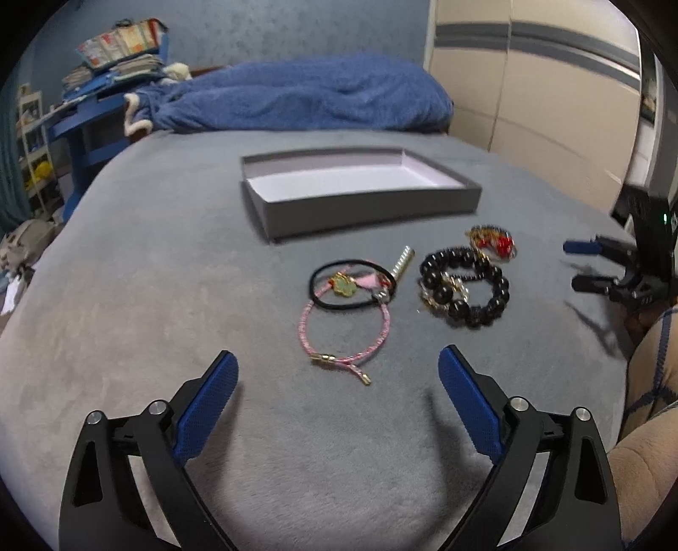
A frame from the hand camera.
1. What's the range from the camera to the point at (351, 341)?
a. 0.25 metres
b. 0.15 metres
b
2. What's the range from the camera to the box at (363, 212)?
a. 0.13 metres
b. 0.25 metres
b
3. What's the range from the camera to the point at (284, 288)?
a. 0.06 metres
b. 0.18 metres
c. 0.04 metres
d. 0.11 metres
b
4. What's the range from the camera to the point at (475, 397)?
a. 0.07 metres
b. 0.04 metres
a
5. What's the range from the camera to the point at (330, 225)?
a. 0.12 metres
b. 0.24 metres
b
